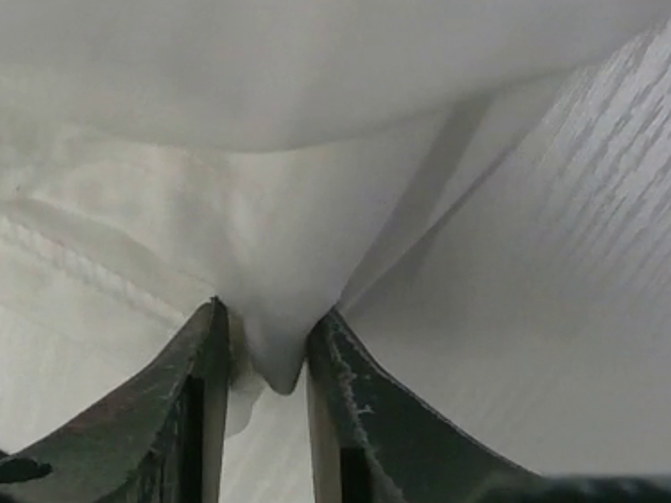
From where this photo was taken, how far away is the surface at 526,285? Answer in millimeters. 140
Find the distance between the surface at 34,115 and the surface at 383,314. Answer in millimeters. 74
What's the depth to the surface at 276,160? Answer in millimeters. 137
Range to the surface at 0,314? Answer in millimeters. 166
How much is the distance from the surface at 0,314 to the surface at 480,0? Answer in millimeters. 119
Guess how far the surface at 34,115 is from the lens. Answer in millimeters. 136
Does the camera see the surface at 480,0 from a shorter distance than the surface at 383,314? yes
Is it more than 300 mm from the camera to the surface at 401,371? no
